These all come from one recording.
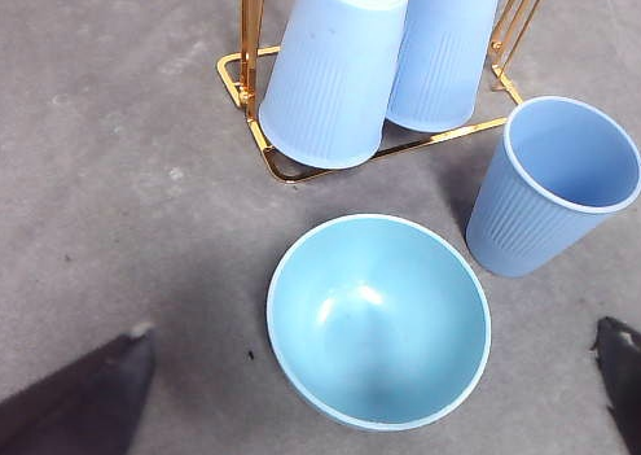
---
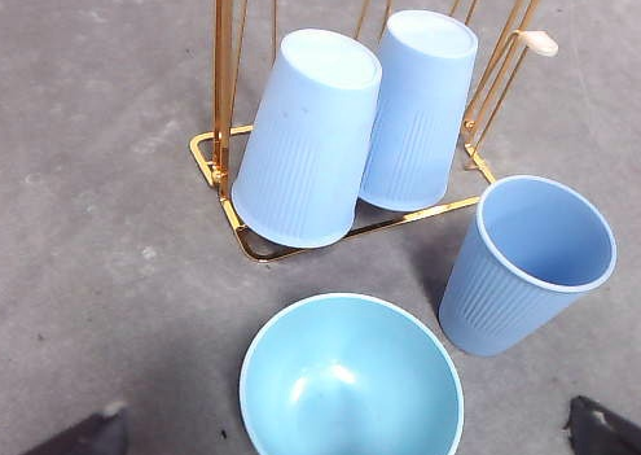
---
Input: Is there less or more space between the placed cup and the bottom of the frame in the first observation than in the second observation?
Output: More.
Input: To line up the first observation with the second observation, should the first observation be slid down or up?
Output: Down.
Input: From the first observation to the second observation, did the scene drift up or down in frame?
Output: Down.
